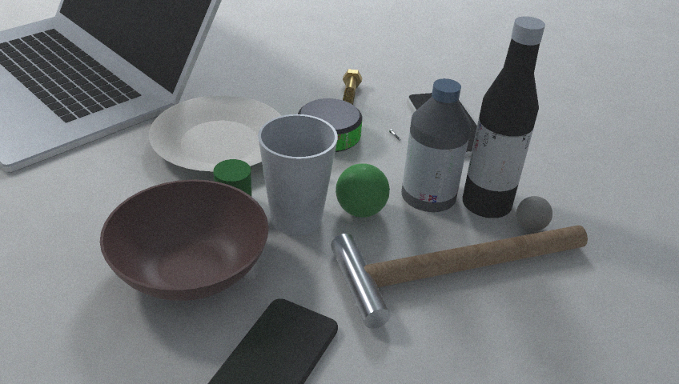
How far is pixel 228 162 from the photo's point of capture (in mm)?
788

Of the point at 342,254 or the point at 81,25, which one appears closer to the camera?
the point at 342,254

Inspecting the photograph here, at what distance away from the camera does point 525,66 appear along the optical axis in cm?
70.2

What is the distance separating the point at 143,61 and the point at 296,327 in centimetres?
52.2

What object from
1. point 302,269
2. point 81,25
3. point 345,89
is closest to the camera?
point 302,269

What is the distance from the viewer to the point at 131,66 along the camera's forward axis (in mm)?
1009

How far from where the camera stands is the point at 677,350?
2.192ft

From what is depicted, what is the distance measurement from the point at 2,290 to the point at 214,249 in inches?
8.30

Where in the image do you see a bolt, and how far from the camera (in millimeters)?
(351, 84), 997 millimeters

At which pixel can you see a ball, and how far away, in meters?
(362, 190), 0.757 meters

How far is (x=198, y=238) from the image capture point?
29.48 inches

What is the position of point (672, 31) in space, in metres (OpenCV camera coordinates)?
(0.599, -0.289, 1.246)

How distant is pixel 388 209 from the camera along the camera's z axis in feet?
2.665

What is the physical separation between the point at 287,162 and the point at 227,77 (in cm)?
39.0

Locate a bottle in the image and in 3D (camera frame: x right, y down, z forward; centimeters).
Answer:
(436, 150), at (10.6, -4.6, 75.7)

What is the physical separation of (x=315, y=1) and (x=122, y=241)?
71.3 cm

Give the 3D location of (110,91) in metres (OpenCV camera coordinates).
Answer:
(-0.319, -0.140, 0.961)

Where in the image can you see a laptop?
[94,72]

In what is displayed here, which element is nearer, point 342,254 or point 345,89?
point 342,254

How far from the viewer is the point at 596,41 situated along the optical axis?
3.933 ft

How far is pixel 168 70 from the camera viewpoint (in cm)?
95.9
